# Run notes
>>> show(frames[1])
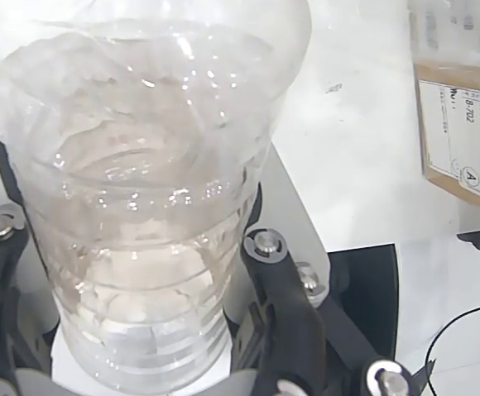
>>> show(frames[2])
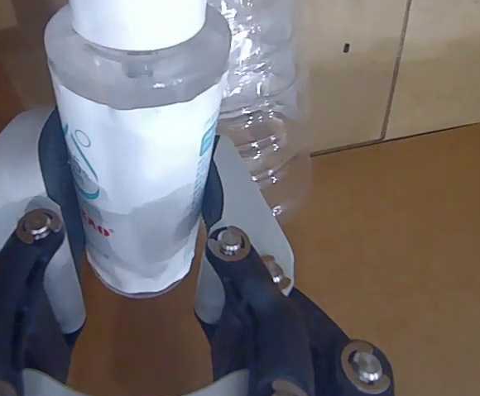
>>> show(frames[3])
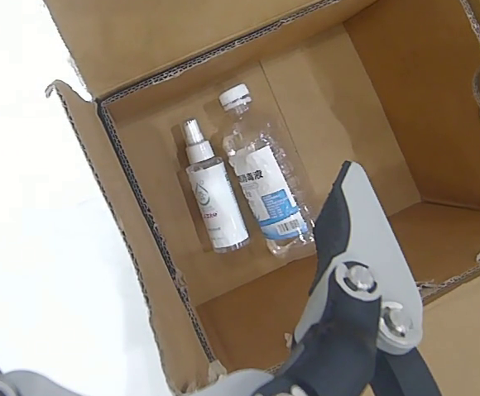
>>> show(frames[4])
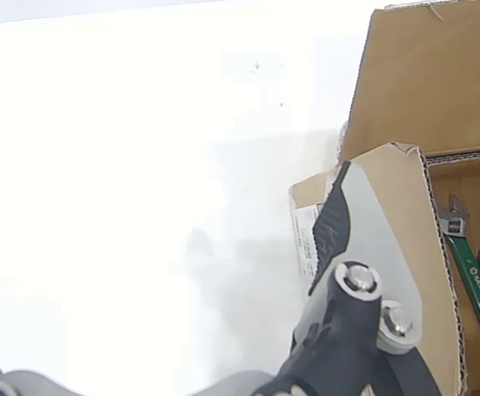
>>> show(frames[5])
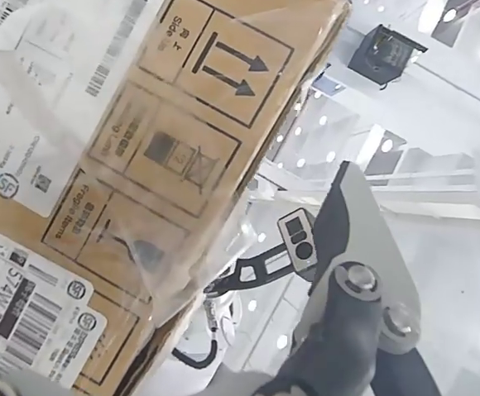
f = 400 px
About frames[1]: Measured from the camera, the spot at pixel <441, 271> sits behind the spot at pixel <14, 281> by 80.9 cm.
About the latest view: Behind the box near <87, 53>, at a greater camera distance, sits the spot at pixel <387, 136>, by 603.6 cm.
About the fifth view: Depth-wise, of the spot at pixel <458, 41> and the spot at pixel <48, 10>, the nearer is the spot at pixel <48, 10>.
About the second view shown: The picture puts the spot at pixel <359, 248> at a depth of 19.5 cm.
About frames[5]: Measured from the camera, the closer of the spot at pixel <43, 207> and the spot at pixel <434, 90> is the spot at pixel <43, 207>.
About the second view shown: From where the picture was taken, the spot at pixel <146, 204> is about 10.3 cm away.
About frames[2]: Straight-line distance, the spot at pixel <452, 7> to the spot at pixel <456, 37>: 1.7 cm.
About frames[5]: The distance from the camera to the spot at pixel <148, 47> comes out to 13.7 cm.
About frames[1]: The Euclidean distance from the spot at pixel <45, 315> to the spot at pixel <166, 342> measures 3.5 cm.
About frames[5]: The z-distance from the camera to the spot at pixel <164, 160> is 14.3 cm.
